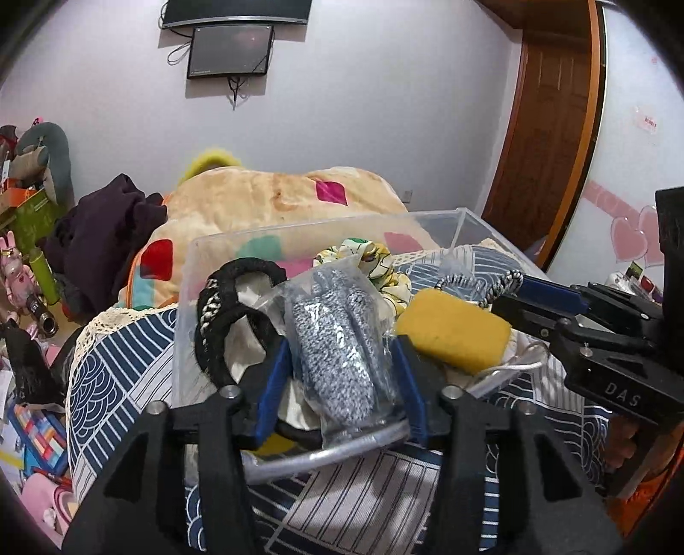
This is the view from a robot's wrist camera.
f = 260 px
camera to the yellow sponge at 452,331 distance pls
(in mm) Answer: 131
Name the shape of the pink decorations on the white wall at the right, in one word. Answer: Heart
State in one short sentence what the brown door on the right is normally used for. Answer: It is used to close off or give access to a room.
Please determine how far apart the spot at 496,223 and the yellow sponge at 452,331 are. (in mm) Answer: 2331
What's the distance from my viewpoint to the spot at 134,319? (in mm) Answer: 213
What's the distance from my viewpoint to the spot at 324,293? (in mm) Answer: 118
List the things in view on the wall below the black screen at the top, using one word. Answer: Screen
